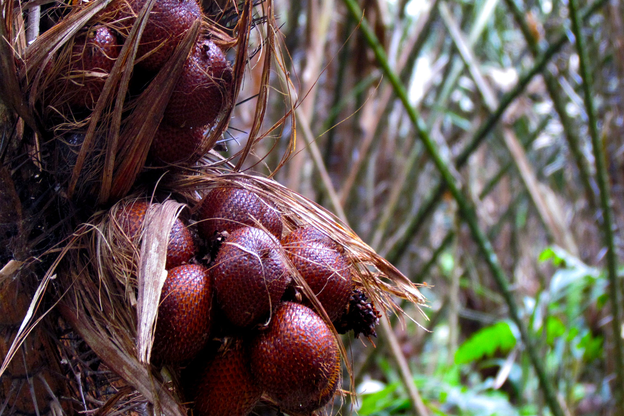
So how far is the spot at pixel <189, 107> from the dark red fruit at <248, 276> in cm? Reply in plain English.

The actual distance between the spot at pixel <189, 107> and the dark red fruit at <248, 276> is close to 12.3 centimeters.

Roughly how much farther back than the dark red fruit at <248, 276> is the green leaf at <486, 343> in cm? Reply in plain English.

How much farther the green leaf at <486, 343> is than the dark red fruit at <248, 276> from the camera: 111.5 centimeters.

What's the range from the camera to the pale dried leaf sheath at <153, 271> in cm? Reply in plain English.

The picture puts the pale dried leaf sheath at <153, 271> at a depth of 45.5 centimeters.

